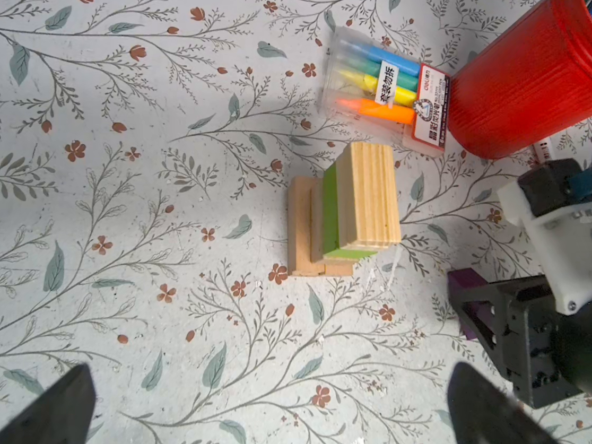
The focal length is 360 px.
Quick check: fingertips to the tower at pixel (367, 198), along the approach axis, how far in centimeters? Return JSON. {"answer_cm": 13.0}
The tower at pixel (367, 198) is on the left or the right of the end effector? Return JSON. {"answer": "right"}
